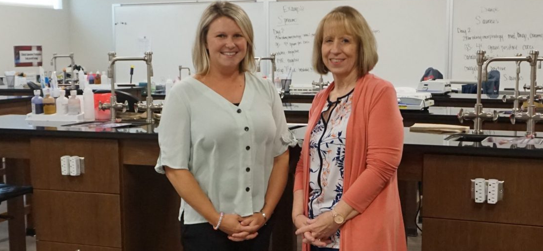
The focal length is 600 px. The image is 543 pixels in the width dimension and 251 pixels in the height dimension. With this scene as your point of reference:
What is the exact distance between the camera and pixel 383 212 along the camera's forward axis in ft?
5.29

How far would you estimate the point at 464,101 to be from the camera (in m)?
4.38

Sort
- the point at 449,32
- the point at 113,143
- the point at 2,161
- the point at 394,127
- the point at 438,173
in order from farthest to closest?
the point at 449,32 > the point at 2,161 > the point at 113,143 > the point at 438,173 > the point at 394,127

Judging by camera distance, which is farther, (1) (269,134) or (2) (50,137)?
(2) (50,137)

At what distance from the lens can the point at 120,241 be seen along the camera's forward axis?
8.16 feet

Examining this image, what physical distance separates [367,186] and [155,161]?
1.09 metres

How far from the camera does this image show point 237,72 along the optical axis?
74.3 inches

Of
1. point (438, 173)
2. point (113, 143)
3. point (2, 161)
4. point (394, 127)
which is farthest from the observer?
point (2, 161)

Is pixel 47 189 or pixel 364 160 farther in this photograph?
pixel 47 189

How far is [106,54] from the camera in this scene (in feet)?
24.8

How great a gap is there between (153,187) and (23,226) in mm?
582

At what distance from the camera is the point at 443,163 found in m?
2.01

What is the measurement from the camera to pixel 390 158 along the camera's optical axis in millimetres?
1574

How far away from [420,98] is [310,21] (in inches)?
127

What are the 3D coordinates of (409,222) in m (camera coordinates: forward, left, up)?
(3.76, -0.87, -0.61)

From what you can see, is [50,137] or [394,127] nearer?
[394,127]

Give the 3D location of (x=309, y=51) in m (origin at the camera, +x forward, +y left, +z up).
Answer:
(6.73, -0.43, 0.83)

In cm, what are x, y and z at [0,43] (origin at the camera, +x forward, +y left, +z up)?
(674, 304, 92)

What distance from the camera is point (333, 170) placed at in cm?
166

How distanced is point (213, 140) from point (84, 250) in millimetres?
1099

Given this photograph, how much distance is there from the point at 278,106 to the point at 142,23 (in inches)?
226

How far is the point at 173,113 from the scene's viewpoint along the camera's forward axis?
1737mm

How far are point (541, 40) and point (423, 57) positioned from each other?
117cm
